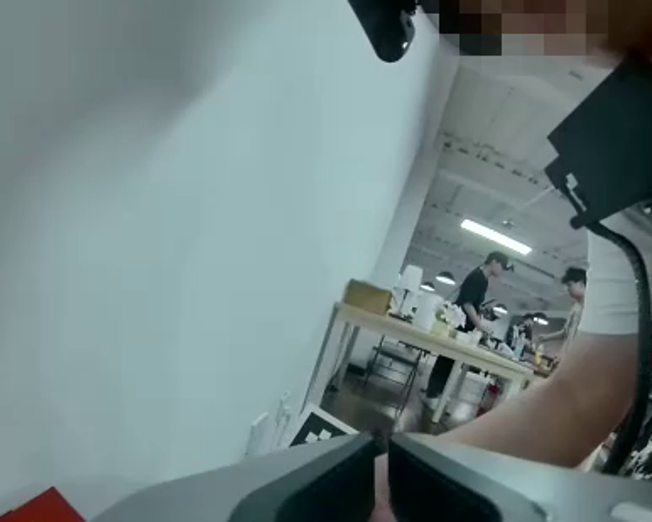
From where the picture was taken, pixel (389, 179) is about 136.4 cm away.
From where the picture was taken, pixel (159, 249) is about 25.3 cm away.
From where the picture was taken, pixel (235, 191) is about 34.0 cm away.
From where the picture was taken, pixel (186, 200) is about 27.0 cm away.
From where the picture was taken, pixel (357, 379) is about 194.1 cm away.
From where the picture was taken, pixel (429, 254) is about 349.3 cm away.
